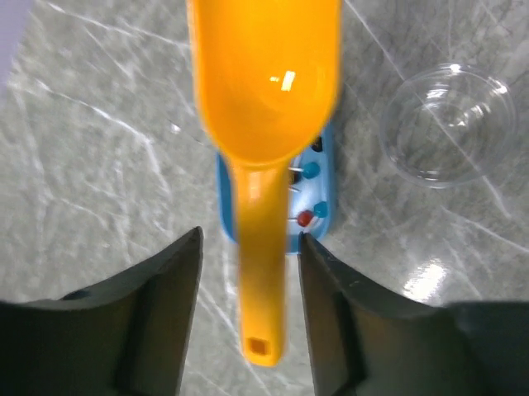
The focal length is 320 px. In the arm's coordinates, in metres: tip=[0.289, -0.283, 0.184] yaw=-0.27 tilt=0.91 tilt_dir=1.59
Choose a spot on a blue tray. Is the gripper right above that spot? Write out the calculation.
Blue tray: pixel (318, 189)
Where the gripper would land: (250, 238)
Gap right in the image ≈ -0.001 m
Gap up in the image ≈ 0.026 m
Image right, in the arm's axes = (cos(yaw), sin(yaw)) = (cos(-0.27), sin(-0.27)) = (0.964, -0.267)
Image up, in the arm's axes = (-sin(yaw), cos(yaw)) = (0.267, 0.964)
Move = gap right × image right + gap up × image up = -0.001 × (0.964, -0.267) + 0.026 × (0.267, 0.964) = (0.006, 0.025) m
Goal = tip + move = (0.289, -0.283) + (0.006, 0.025) = (0.295, -0.258) m
Length of the move = √(0.006² + 0.025²) = 0.026 m
Lined up (within 0.02 m)? 0.026 ≥ 0.02, so no
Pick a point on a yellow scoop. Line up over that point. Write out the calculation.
Yellow scoop: pixel (267, 54)
Where the gripper would land: (250, 238)
Gap right in the image ≈ 0.010 m
Gap up in the image ≈ 0.080 m
Image right, in the arm's axes = (cos(yaw), sin(yaw)) = (cos(-0.27), sin(-0.27)) = (0.964, -0.267)
Image up, in the arm's axes = (-sin(yaw), cos(yaw)) = (0.267, 0.964)
Move = gap right × image right + gap up × image up = 0.010 × (0.964, -0.267) + 0.080 × (0.267, 0.964) = (0.031, 0.074) m
Goal = tip + move = (0.289, -0.283) + (0.031, 0.074) = (0.320, -0.209) m
Length of the move = √(0.031² + 0.074²) = 0.080 m
Lined up already (within 0.02 m)? 0.080 ≥ 0.02, so no
